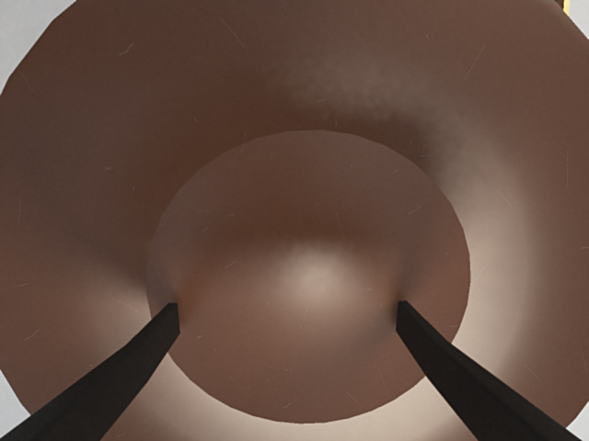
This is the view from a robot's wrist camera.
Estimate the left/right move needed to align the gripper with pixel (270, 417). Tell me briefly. It comes to 1 cm left.
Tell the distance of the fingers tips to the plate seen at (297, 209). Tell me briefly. The fingertips are 5 cm from the plate seen at (297, 209).
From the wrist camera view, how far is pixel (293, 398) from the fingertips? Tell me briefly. Close to 5 cm.
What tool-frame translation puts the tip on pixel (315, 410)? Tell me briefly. Should be 1 cm right, 6 cm down and 1 cm forward.
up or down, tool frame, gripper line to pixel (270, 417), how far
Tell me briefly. Should be 6 cm down.
